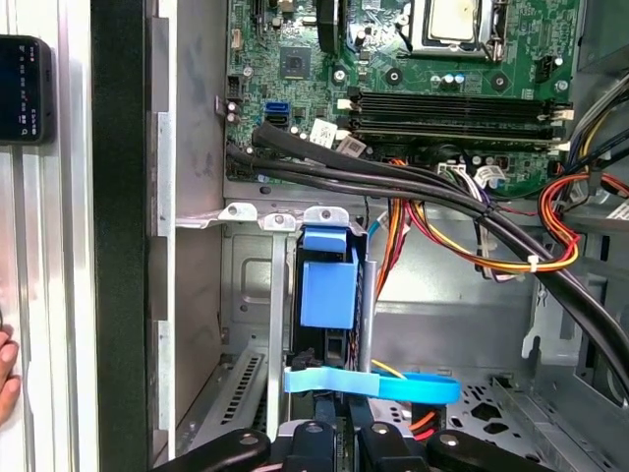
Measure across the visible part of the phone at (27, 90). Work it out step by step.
Real size: about 7.8 cm
Endpoints: (27, 36), (27, 145)
Apparent size = 145 - 36 = 109 px
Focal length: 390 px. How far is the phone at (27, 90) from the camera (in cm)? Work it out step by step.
Distance = focal length * real size / apparent size = 390 * 7.8 / 109 = 27.9 cm
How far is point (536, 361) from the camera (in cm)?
31.2
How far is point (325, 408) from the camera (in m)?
0.136
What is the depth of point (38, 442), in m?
0.336
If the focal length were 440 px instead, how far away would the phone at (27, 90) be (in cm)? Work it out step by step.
Distance = focal length * real size / apparent size = 440 * 7.8 / 109 = 31.5 cm
